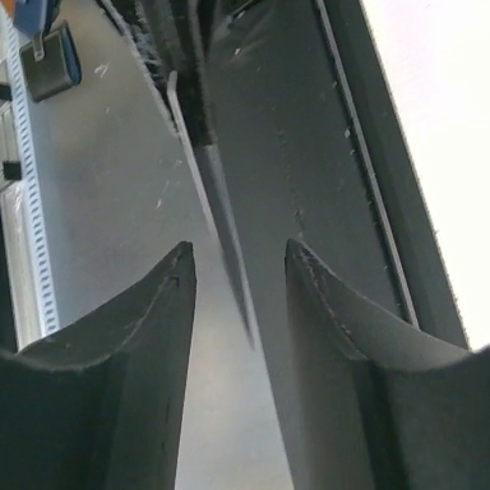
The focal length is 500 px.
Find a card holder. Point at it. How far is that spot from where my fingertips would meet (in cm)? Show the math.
Where the fingertips would meet: pixel (240, 251), depth ≈ 14.9 cm
Card holder: pixel (52, 70), depth ≈ 61.3 cm
Forward = object depth − fingertip depth = 61.3 − 14.9 = 46.4 cm
Right of the fingertips ≈ -23.6 cm
Down from the fingertips ≈ -16.9 cm
Total distance = √(forward² + right² + down²) = √(46.4² + (-23.6)² + (-16.9)²) = 54.7 cm
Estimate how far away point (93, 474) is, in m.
0.062
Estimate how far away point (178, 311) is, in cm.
11.5
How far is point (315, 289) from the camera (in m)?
0.104
